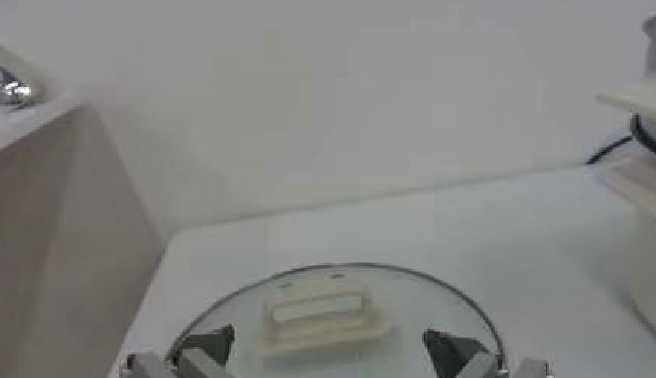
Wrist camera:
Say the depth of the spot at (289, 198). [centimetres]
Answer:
Roughly 70 centimetres from the viewpoint.
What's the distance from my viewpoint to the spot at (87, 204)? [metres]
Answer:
The camera is 0.69 metres from the spot at (87, 204).
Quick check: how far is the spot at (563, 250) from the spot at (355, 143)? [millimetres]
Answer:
Just about 288 millimetres.
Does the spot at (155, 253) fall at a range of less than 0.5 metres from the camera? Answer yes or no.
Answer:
No.
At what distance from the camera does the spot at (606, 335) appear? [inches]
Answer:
The camera is 16 inches from the spot at (606, 335).
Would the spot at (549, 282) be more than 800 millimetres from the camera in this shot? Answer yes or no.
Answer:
No.
